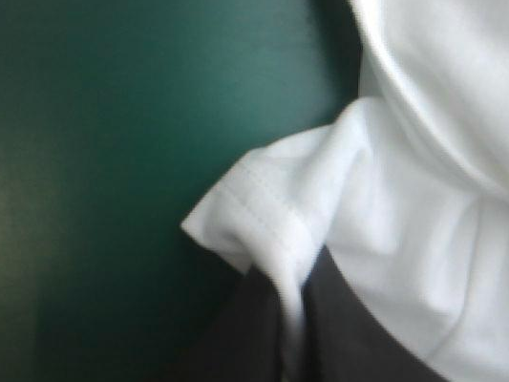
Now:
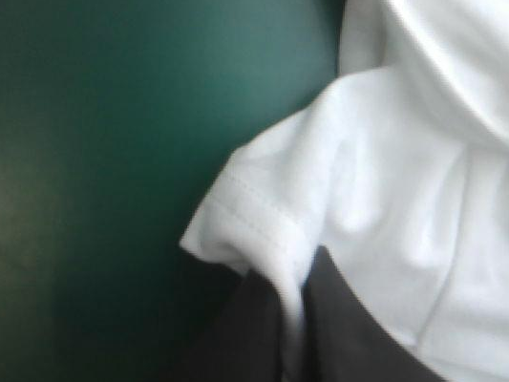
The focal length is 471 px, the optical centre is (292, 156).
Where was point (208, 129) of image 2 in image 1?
[221, 142]
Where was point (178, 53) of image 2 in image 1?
[190, 56]
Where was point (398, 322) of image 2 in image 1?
hidden
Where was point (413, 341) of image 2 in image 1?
out of view
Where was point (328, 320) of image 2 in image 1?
on the gripper
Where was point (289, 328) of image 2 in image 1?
on the gripper
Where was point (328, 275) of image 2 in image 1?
on the gripper
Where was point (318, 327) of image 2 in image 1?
on the gripper
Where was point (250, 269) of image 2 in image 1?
on the gripper
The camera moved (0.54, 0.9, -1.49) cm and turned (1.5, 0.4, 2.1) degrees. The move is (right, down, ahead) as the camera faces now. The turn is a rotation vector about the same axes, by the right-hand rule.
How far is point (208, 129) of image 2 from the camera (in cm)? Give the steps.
Same point in image 1: (221, 142)
Lens distortion: small
Corrected for the turn = (221, 142) rotated by (-1.5, -0.4, -2.1) degrees = (217, 157)
Parallax in y = 157 - 129 = 28 px
Pixels from centre = 157 - 156 = 1 px
Depth = (focal length * move down - pixels from centre * move ahead) / parallax = (471 * 0.9 - 1 * (-1.49)) / 28 = (423.9 - (-1.49)) / 28 = 425.39 / 28 = 15.2 cm
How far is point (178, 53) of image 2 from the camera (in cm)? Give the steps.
Same point in image 1: (190, 56)
Lens distortion: small
Corrected for the turn = (190, 56) rotated by (-1.5, -0.4, -2.1) degrees = (184, 73)
Parallax in y = 73 - 53 = 20 px
Pixels from centre = 73 - 156 = -83 px
Depth = (focal length * move down - pixels from centre * move ahead) / parallax = (471 * 0.9 - (-83) * (-1.49)) / 20 = (423.9 - 123.67) / 20 = 300.23 / 20 = 15.0 cm
